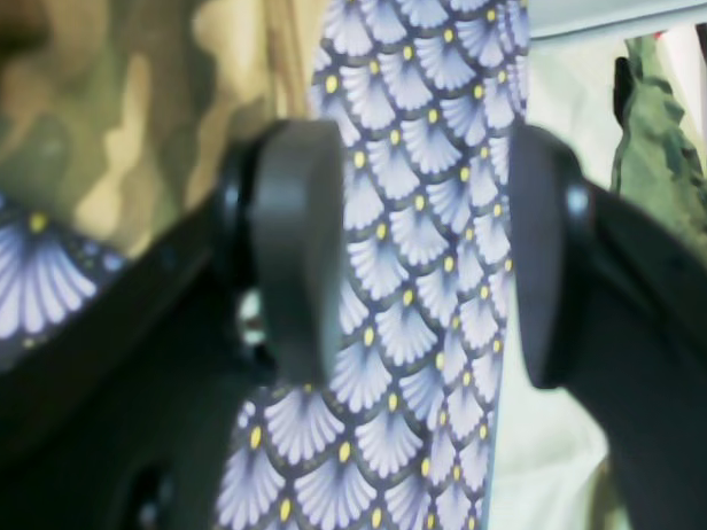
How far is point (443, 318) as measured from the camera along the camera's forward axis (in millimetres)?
262

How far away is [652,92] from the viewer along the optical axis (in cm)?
61.1

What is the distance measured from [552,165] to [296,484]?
0.157 meters

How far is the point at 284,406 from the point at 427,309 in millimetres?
75

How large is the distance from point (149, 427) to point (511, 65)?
274 mm

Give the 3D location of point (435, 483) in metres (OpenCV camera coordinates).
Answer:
(0.034, 0.088, 0.261)

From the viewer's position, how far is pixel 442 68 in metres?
0.266

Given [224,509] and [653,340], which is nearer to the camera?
[653,340]

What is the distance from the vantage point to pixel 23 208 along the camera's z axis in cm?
14.1

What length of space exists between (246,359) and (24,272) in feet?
0.233

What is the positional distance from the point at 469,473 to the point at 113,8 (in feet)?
0.762

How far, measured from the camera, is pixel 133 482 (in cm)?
7.3

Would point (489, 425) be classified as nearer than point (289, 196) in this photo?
No

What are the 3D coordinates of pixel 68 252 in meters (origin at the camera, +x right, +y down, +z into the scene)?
(-0.062, -0.003, 0.147)

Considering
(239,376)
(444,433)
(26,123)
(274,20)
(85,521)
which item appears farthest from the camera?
(444,433)

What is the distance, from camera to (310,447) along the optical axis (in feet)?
0.706

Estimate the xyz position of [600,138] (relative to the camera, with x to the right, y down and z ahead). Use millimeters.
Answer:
(197, -101, 474)

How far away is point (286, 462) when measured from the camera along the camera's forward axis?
208mm

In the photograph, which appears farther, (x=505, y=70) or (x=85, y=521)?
(x=505, y=70)

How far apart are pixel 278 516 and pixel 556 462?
0.734 feet

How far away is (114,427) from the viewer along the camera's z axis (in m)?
0.068

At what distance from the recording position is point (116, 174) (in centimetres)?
15.2

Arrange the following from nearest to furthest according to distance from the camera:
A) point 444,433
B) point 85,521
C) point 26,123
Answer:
point 85,521 < point 26,123 < point 444,433
